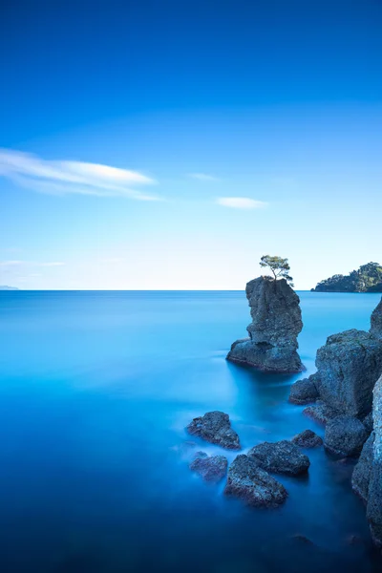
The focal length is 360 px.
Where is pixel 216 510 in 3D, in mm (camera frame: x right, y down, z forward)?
(874, 7730, 12414)

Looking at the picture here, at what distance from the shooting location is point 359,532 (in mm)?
11227

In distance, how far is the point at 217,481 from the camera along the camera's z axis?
13.8m

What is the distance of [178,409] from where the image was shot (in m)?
22.9

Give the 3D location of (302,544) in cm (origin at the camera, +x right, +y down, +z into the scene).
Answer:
(334, 774, 1078)

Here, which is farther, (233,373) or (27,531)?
(233,373)

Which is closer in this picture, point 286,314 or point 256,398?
point 256,398

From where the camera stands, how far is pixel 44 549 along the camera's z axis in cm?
1101

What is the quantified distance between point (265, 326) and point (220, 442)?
1616 cm

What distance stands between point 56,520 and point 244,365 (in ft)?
73.8

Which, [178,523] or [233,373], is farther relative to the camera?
[233,373]

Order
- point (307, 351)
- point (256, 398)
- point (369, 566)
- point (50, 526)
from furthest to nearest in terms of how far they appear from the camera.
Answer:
point (307, 351) → point (256, 398) → point (50, 526) → point (369, 566)

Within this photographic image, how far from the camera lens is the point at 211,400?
24.6 m

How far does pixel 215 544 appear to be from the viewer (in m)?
11.1

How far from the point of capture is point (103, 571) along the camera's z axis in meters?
10.1

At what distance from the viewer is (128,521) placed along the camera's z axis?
12.1 m

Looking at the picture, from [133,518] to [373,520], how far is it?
7.64 metres

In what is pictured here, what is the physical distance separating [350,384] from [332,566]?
366 inches

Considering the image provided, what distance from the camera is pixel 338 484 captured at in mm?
13672

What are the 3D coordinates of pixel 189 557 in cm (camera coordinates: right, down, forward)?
(-4, 805, 1070)

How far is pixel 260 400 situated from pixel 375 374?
8.21m

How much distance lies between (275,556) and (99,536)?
18.0 feet

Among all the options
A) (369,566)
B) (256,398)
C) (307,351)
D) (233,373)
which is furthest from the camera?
(307,351)
